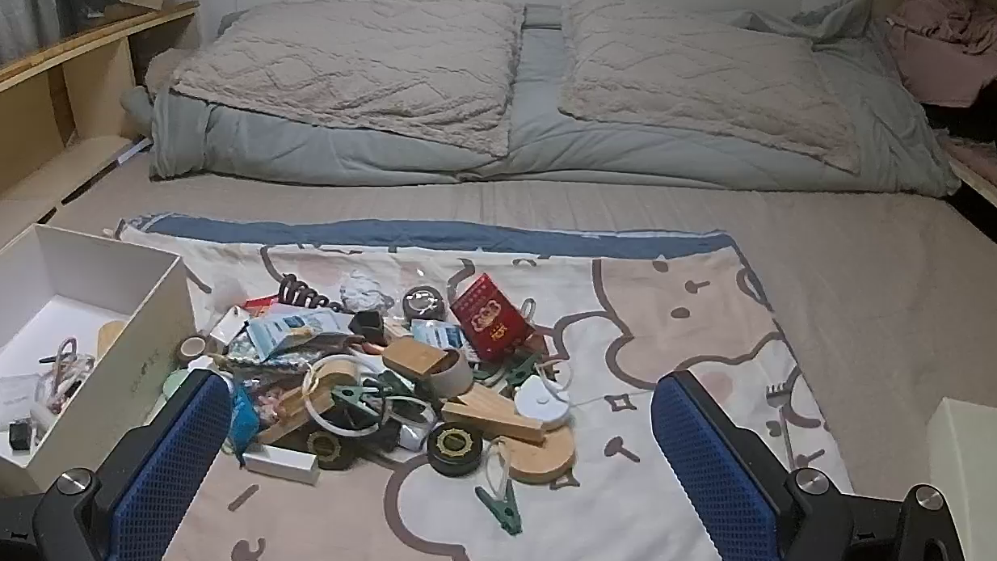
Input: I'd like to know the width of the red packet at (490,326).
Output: 5.8 cm.
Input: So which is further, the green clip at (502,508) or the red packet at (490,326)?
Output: The red packet.
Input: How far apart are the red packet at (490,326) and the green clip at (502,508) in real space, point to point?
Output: 18.9 cm.
